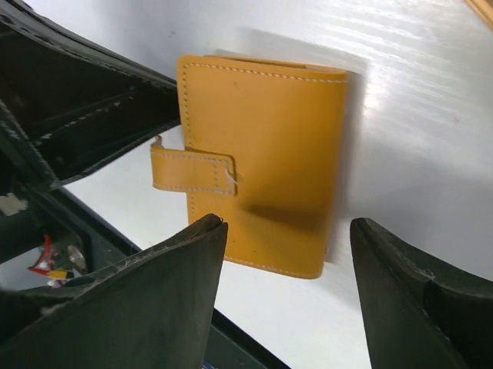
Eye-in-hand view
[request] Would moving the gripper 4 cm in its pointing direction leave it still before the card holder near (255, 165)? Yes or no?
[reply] no
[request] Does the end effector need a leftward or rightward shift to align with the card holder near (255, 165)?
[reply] left
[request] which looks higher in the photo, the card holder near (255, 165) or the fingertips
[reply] the card holder near (255, 165)
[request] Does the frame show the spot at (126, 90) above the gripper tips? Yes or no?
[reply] yes
